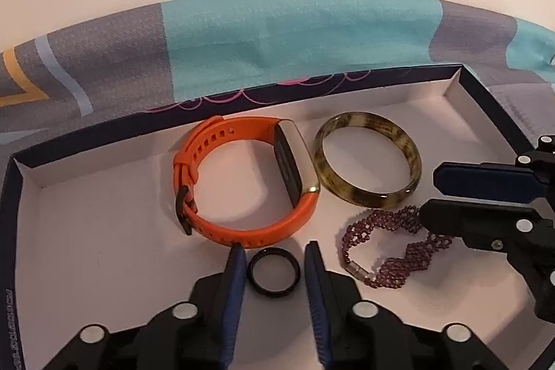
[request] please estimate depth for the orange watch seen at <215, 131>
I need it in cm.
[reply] 15.1
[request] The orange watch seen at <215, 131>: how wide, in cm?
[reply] 6.2
